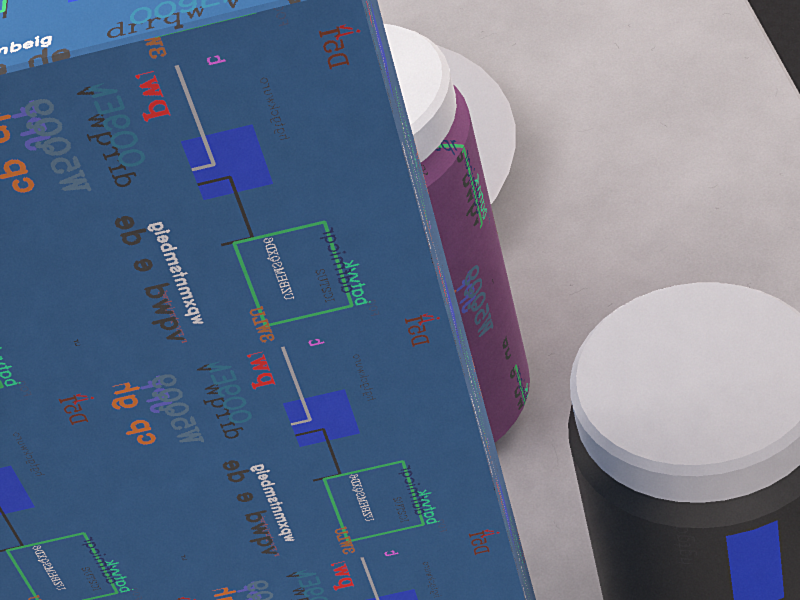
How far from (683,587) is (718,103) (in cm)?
29.5

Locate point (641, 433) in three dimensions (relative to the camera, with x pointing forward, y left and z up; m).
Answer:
(0.449, -0.063, -0.035)

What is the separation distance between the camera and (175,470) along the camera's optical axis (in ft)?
1.217

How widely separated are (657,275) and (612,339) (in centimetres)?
18.3

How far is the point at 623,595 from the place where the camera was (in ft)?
1.621

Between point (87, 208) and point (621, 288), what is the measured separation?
36.1 cm

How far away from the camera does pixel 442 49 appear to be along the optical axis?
0.744 m

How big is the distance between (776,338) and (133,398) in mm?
189

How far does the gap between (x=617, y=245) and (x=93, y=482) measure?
1.107ft

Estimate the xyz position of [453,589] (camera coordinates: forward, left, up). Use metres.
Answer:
(0.412, -0.013, -0.069)

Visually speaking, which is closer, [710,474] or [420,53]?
[710,474]

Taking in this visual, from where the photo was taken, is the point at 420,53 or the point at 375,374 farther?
the point at 420,53

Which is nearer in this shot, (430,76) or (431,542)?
(431,542)

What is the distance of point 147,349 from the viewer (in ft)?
1.132

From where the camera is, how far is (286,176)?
0.318 meters

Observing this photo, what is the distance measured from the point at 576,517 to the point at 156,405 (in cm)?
25.5

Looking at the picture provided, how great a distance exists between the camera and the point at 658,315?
47.6 centimetres

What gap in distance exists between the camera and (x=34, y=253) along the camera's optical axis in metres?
0.324

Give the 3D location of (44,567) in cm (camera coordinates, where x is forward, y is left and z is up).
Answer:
(38.9, 8.0, -6.0)

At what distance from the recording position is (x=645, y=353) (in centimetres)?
46.8

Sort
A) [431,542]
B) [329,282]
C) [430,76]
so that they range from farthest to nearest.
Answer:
[430,76]
[431,542]
[329,282]

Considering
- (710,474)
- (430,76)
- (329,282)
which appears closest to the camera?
(329,282)

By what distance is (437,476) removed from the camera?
15.05 inches
